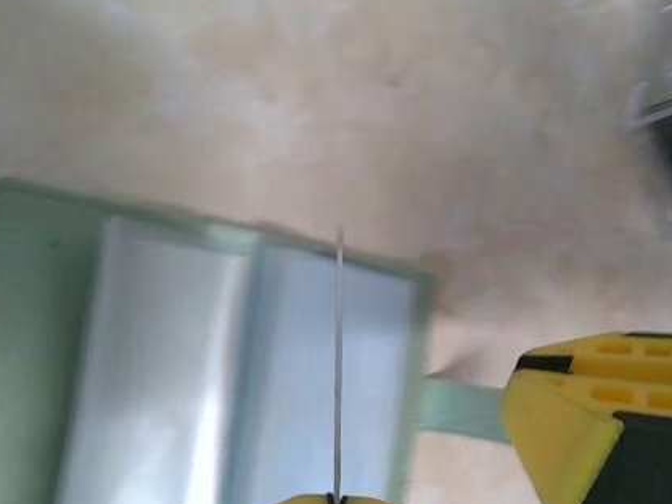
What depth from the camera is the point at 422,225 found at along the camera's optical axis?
0.248 m

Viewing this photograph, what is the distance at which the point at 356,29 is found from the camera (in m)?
0.223

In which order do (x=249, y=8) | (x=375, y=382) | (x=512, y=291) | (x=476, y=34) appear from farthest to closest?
(x=512, y=291) → (x=476, y=34) → (x=375, y=382) → (x=249, y=8)

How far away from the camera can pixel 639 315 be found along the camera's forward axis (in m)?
0.377

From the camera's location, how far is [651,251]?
38.5cm

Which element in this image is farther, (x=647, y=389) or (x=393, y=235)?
(x=393, y=235)

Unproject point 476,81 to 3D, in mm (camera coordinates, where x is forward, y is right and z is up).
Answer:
(268, 58, 71)

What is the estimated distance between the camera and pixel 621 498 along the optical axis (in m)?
0.144

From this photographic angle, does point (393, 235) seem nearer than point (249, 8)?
No

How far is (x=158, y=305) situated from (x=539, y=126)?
0.206 meters

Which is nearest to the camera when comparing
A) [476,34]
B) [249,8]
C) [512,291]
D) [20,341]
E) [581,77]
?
[20,341]

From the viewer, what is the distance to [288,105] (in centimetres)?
20.5

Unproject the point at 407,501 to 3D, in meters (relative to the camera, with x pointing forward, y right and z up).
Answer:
(0.246, 0.029, -0.100)

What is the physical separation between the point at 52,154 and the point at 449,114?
15.6cm

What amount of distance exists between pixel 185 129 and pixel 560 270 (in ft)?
0.687

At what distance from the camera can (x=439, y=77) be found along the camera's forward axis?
253 mm

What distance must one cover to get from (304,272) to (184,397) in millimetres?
54

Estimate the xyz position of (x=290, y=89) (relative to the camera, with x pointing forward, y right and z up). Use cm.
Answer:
(20.6, -1.5, 5.2)

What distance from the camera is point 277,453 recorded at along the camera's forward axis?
194 millimetres

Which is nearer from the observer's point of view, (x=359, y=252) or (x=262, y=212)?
(x=262, y=212)

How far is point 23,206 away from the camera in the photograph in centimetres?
15.2

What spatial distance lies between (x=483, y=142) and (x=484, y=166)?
1.0 centimetres

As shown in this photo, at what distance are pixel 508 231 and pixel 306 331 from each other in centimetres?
12.7
